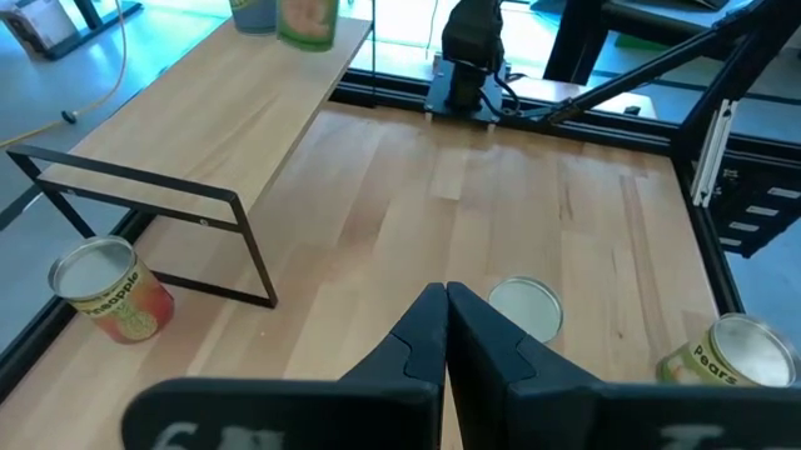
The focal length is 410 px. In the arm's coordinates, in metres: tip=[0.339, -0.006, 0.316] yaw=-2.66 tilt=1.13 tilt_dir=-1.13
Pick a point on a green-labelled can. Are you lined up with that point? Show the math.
Green-labelled can: at (302, 35)
Spot straight below the gripper: below the picture
Offset right in the picture ≈ -0.120 m
Offset up in the picture ≈ 0.417 m
Picture right, in the arm's axes = (cos(yaw), sin(yaw)) = (cos(-2.66), sin(-2.66)) = (-0.886, -0.463)
Picture up, in the arm's axes = (-sin(yaw), cos(yaw)) = (0.463, -0.886)
Move = offset right · picture right + offset up · picture up = -0.120 · (-0.886, -0.463) + 0.417 · (0.463, -0.886) = (0.299, -0.314) m
New position = tip + move = (0.339, -0.006) + (0.299, -0.314) = (0.638, -0.320) m
Distance to move = √(0.299² + (-0.314)²) = 0.434 m
Lined up (within 0.02 m)? 0.434 ≥ 0.02, so no
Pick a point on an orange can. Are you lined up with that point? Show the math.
Orange can: at (102, 279)
Spot straight below the gripper: below the picture
Offset right in the picture ≈ -0.260 m
Offset up in the picture ≈ 0.154 m
Picture right, in the arm's axes = (cos(yaw), sin(yaw)) = (cos(-2.66), sin(-2.66)) = (-0.886, -0.463)
Picture up, in the arm's axes = (-sin(yaw), cos(yaw)) = (0.463, -0.886)
Move = offset right · picture right + offset up · picture up = -0.260 · (-0.886, -0.463) + 0.154 · (0.463, -0.886) = (0.302, -0.016) m
New position = tip + move = (0.339, -0.006) + (0.302, -0.016) = (0.641, -0.022) m
Distance to move = √(0.302² + (-0.016)²) = 0.302 m
Lined up (within 0.02 m)? 0.302 ≥ 0.02, so no
